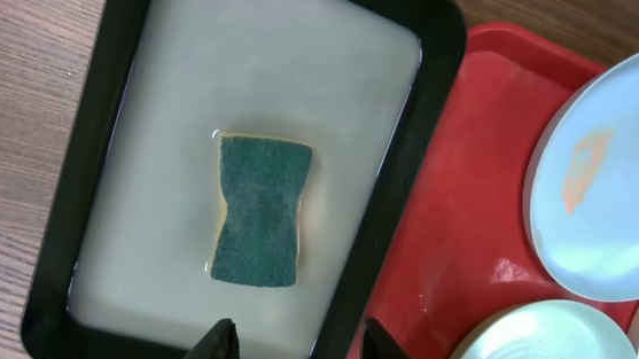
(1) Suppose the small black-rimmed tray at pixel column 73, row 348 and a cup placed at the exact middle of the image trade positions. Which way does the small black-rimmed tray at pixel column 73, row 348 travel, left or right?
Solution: right
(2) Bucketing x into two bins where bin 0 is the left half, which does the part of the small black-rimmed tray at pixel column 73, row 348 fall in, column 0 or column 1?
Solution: column 0
